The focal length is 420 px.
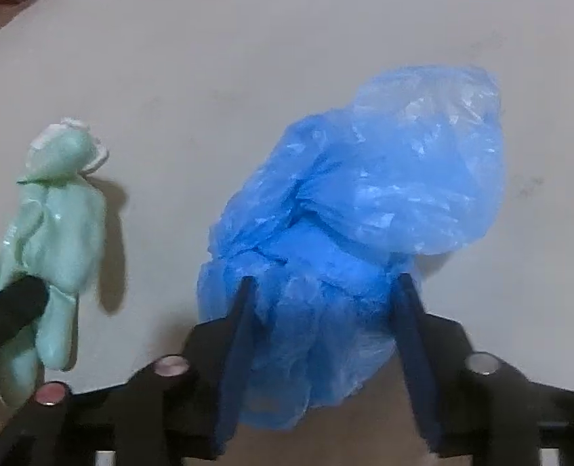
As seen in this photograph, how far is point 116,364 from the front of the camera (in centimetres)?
15.1

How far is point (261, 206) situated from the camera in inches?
4.95

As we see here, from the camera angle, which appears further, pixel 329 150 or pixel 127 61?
pixel 127 61

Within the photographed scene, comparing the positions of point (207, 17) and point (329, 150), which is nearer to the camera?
point (329, 150)

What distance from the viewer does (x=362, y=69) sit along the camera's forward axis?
0.670 feet

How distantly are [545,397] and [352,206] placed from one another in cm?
7.3

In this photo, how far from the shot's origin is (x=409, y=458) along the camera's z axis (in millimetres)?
114

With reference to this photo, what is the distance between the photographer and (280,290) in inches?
4.59

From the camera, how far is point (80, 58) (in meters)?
0.281

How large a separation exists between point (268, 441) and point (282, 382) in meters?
0.031

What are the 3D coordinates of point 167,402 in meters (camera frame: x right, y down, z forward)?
(-0.024, 0.034, 0.075)

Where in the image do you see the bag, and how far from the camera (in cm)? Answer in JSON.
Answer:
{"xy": [366, 180], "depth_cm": 11.8}

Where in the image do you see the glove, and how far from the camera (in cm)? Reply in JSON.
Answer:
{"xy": [62, 221], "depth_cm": 15.1}

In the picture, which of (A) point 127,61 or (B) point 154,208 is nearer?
(B) point 154,208

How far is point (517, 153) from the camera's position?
15.9 cm

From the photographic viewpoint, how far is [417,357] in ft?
0.291

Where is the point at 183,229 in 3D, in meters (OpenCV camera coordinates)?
(-0.045, -0.001, 0.176)

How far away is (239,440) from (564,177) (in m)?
0.164

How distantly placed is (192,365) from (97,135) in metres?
0.186
